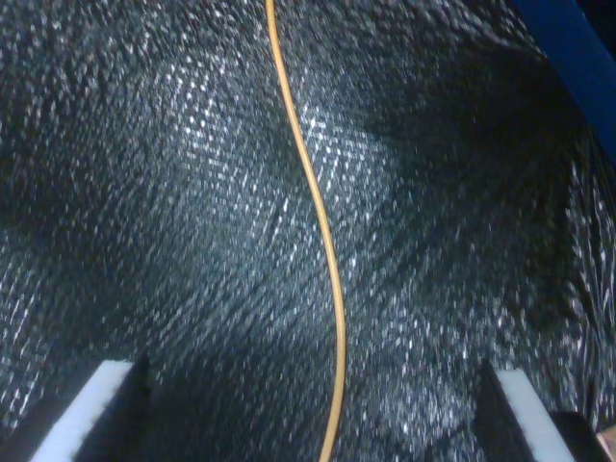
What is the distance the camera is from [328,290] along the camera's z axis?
0.423 meters

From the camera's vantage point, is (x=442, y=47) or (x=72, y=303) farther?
(x=442, y=47)

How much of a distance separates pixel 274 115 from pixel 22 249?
209mm

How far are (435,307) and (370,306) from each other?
1.82 inches

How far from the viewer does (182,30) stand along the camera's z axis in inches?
18.35

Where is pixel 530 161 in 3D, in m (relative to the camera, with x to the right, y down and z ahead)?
(0.162, -0.051, 0.444)

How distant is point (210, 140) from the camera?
17.61 inches

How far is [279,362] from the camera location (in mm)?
409

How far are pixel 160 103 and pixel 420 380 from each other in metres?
0.281

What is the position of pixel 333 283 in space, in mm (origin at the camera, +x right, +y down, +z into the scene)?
(13, 39, 423)

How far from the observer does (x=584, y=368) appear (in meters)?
0.401

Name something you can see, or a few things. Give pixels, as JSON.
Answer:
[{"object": "cable", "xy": [322, 221]}]

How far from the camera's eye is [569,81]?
0.452 metres

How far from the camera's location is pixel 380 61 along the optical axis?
464mm

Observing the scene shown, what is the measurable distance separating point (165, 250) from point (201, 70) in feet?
0.473

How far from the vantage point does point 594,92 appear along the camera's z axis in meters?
0.428

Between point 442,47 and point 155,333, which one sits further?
point 442,47
